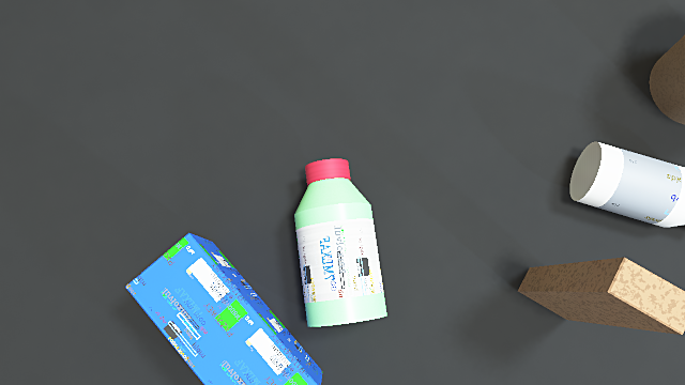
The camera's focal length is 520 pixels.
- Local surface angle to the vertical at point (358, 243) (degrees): 61°
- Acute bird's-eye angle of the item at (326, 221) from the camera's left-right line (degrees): 82°
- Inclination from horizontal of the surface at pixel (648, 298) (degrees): 0°
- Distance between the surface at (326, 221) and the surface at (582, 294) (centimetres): 15.0 cm
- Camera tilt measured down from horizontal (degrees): 79°
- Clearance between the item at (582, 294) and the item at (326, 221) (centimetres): 9.7 cm
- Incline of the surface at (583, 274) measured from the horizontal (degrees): 90°
